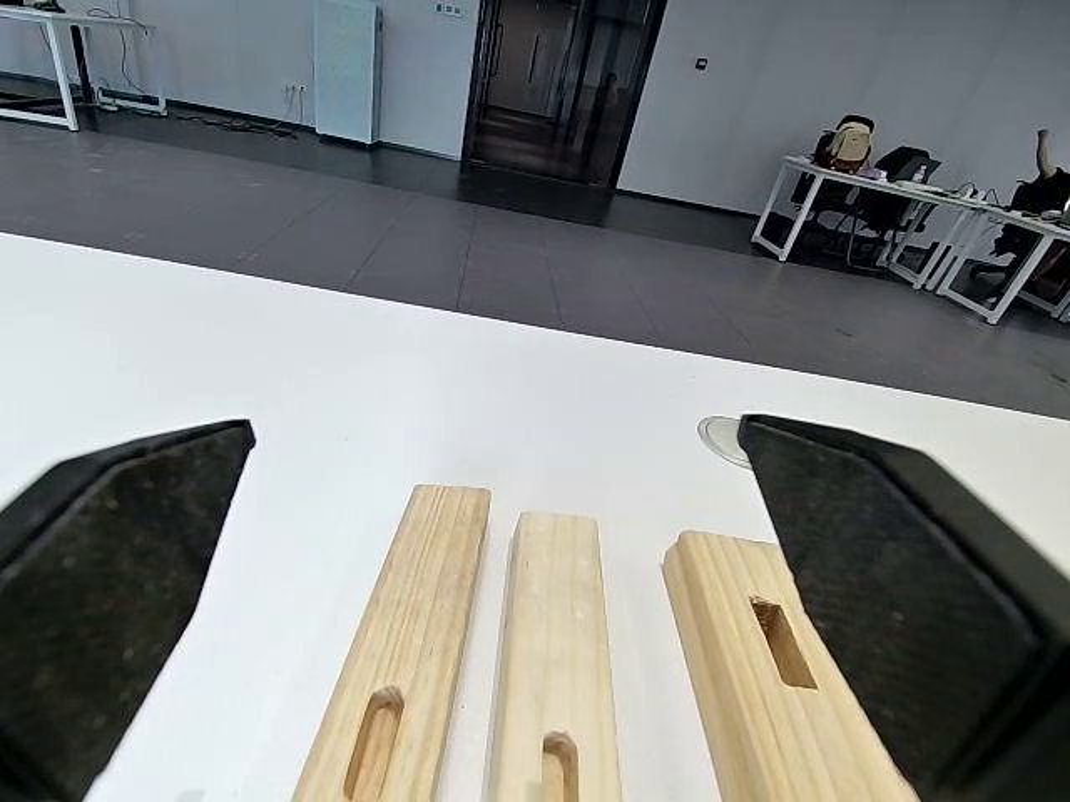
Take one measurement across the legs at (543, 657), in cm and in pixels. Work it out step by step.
Real size: about 4.0 cm
Opposite edges: (500, 657), (609, 657)
Apparent size = 609 - 500 = 109 px
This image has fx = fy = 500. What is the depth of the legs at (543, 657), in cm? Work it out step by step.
Depth = focal length * real size / apparent size = 500 * 4.0 / 109 = 18.3 cm
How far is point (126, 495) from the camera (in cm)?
6.4
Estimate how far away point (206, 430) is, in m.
0.084
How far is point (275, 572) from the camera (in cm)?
21.1
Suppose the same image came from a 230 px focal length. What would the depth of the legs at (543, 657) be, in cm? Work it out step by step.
Depth = focal length * real size / apparent size = 230 * 4.0 / 109 = 8.4 cm
